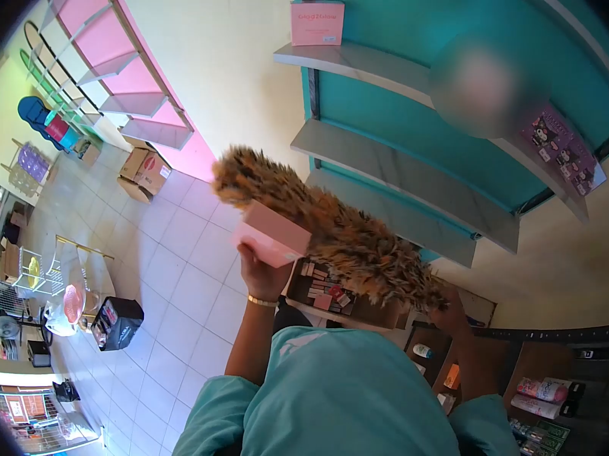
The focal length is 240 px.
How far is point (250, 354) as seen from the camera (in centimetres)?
33.5

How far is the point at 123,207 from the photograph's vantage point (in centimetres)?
151.2

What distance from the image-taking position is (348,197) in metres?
0.721

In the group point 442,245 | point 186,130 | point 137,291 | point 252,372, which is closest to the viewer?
point 252,372

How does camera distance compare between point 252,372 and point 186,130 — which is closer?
point 252,372

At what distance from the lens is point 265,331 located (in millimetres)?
348

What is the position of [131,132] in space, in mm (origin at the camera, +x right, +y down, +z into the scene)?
(-963, -537, 954)

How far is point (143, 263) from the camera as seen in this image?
137.6 cm

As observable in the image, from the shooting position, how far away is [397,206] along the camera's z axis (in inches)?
26.97

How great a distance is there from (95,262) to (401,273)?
205.2cm

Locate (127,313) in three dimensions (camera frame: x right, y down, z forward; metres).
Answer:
(-1.180, 0.553, 1.145)

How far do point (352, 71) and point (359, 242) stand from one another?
239mm

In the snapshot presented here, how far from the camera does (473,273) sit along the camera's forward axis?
90.1 cm

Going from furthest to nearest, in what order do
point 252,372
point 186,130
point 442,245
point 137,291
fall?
1. point 137,291
2. point 186,130
3. point 442,245
4. point 252,372

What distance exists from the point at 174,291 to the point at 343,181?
1.243m

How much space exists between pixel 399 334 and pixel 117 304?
5.410 feet

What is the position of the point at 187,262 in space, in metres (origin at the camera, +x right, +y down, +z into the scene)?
(-0.752, 0.214, 1.354)

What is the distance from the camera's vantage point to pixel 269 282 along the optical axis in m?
0.323

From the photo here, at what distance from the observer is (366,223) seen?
314mm

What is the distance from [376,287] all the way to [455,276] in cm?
97.6

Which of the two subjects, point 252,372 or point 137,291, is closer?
point 252,372

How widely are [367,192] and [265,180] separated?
0.467 m

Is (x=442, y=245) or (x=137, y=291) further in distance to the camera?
(x=137, y=291)
